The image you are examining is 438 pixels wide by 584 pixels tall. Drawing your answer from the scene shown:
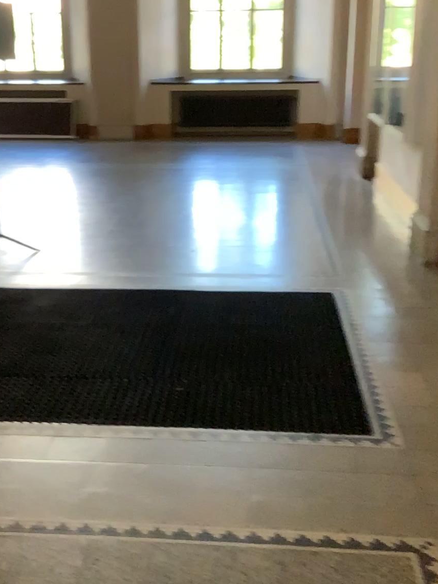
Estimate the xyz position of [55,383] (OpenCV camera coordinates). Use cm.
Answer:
(-76, 42, 380)

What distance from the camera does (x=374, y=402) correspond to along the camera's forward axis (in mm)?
3649

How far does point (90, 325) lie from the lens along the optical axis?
4520 millimetres

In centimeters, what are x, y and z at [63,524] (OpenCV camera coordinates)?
(-51, 77, 270)

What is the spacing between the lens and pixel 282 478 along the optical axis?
3009mm

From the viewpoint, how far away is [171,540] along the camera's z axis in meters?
2.63

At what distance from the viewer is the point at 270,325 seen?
15.0ft

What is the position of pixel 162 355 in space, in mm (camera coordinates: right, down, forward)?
(-281, 323, 4130)

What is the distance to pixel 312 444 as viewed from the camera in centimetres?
327

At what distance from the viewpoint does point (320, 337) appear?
14.5 ft

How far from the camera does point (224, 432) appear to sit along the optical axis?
3.35 meters

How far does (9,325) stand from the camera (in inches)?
177
